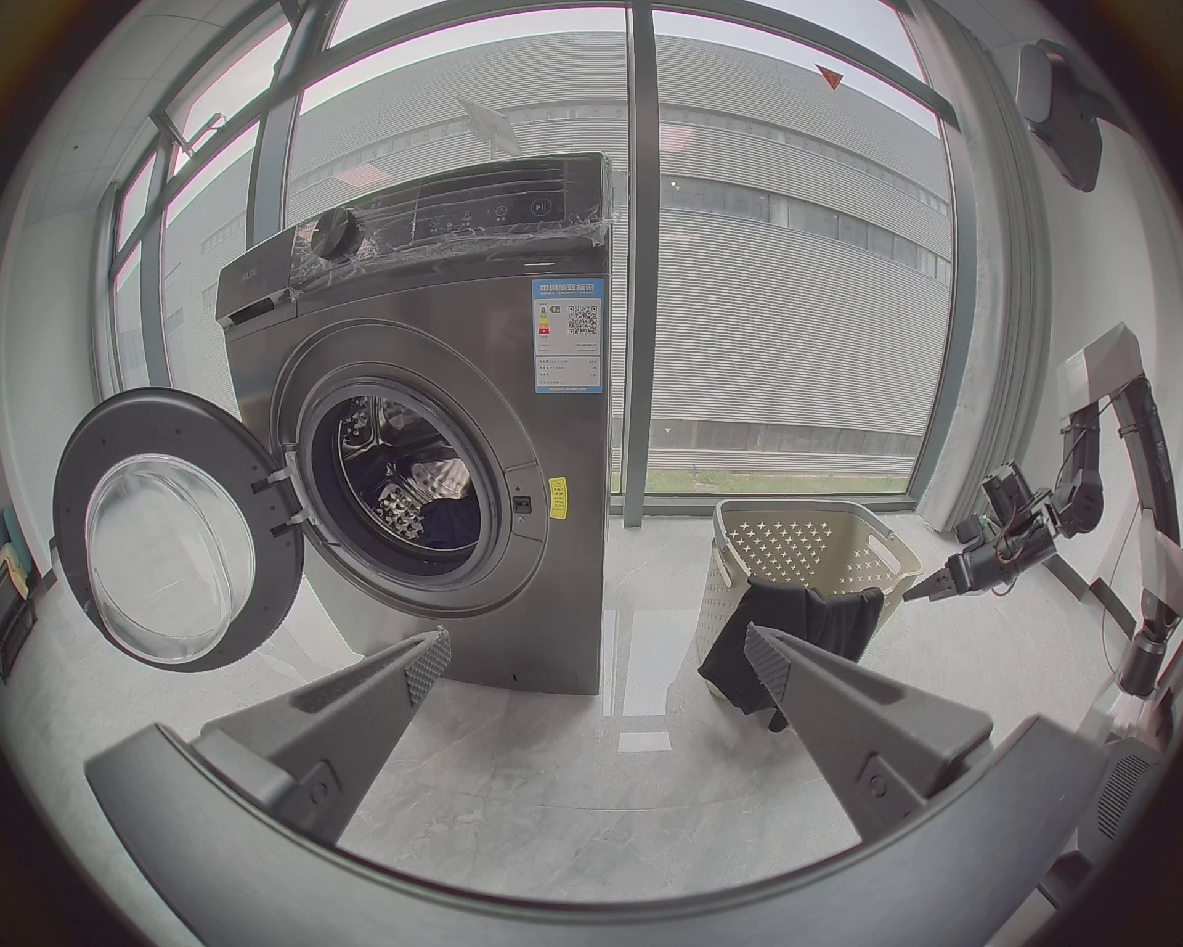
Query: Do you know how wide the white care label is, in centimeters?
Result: 6.5 cm
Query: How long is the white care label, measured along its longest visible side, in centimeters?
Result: 10.8 cm
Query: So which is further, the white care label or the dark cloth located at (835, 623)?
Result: the dark cloth
